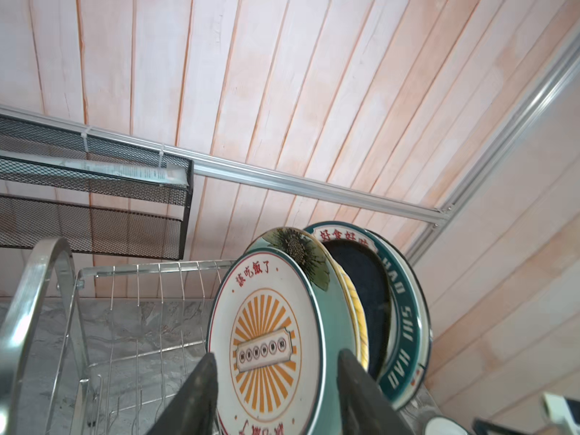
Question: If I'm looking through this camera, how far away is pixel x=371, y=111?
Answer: approx. 551 millimeters

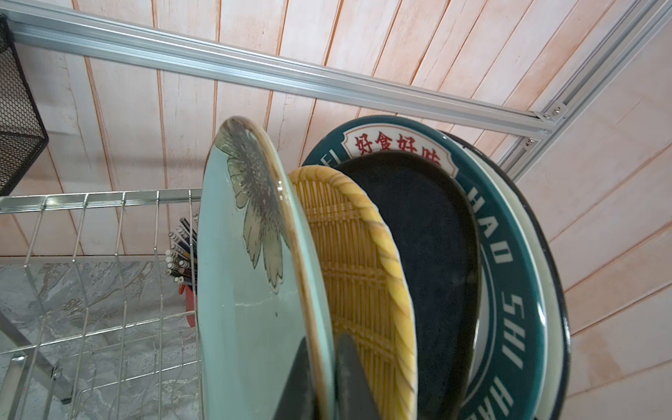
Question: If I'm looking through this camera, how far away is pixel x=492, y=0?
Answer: approx. 377 millimeters

